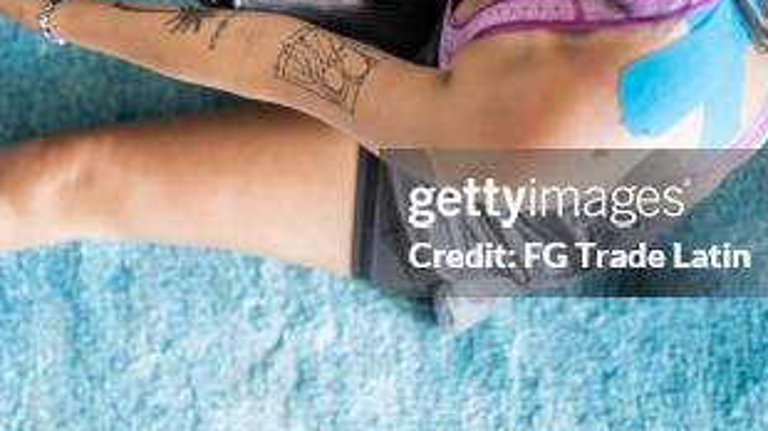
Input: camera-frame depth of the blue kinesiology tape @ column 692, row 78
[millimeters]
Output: 1246mm
